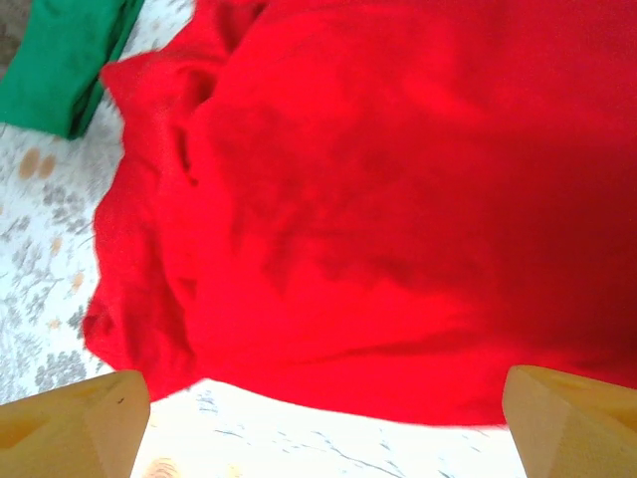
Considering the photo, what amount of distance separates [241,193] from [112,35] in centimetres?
31.2

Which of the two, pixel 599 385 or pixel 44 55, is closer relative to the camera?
pixel 599 385

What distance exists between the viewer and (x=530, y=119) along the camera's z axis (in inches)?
8.01

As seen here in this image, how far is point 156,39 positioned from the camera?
386mm

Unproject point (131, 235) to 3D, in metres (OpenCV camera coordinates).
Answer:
(-0.147, -0.002, 0.300)

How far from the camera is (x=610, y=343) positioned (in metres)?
0.166

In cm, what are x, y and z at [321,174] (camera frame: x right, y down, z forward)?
(0.0, -3.6, 22.2)

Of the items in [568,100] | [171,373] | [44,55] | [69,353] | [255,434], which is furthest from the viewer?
[44,55]

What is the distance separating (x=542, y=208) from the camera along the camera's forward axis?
0.191 meters

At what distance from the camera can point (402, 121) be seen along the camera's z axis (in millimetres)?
223

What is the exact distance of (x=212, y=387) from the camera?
0.252 metres

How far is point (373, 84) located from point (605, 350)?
17.6cm

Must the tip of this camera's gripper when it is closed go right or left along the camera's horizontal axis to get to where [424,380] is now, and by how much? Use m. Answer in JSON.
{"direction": "right", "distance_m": 0.050}

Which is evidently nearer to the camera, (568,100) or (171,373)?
(568,100)

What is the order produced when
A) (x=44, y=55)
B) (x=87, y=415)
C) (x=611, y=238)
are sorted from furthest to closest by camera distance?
(x=44, y=55), (x=611, y=238), (x=87, y=415)

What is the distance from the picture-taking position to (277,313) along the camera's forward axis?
0.708 ft

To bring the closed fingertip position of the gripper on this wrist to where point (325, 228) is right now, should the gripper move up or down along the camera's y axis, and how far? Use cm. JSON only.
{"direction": "up", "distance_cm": 4.1}

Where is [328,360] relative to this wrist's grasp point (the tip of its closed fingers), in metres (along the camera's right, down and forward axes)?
(0.003, 0.032, 0.122)

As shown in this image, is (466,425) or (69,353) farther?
(69,353)

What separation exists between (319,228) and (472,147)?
0.095 meters

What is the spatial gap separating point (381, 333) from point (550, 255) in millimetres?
91

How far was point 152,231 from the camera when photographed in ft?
0.973

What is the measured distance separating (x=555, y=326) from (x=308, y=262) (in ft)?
0.406

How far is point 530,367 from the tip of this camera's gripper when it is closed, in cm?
4.7

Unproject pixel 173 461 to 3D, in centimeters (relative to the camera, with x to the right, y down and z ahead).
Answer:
(-9.6, 14.5, 25.1)

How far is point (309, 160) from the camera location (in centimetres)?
22.2

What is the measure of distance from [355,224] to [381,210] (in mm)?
17
